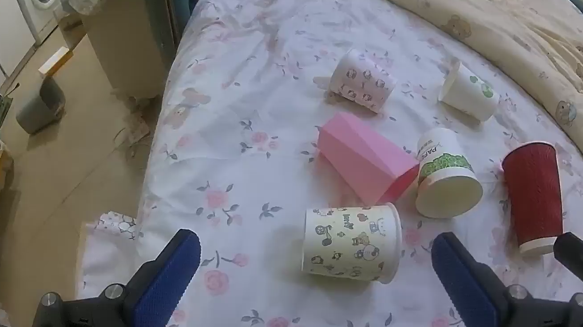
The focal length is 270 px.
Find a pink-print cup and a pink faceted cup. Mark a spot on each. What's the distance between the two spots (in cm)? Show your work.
Pink-print cup: pixel (362, 81), depth ≈ 31.6 cm
Pink faceted cup: pixel (365, 161), depth ≈ 24.2 cm
Gap across the image ≈ 9.4 cm
Depth gap = 31.6 − 24.2 = 7.4 cm
Distance = √(gap across the image² + depth gap²) = √(9.4² + 7.4²) = 12.0 cm
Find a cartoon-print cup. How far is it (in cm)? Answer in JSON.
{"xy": [351, 243], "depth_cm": 18.9}
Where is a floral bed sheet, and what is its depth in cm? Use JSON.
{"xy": [269, 314], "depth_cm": 19.3}
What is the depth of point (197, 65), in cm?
34.6
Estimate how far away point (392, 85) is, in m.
0.314
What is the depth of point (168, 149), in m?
0.259
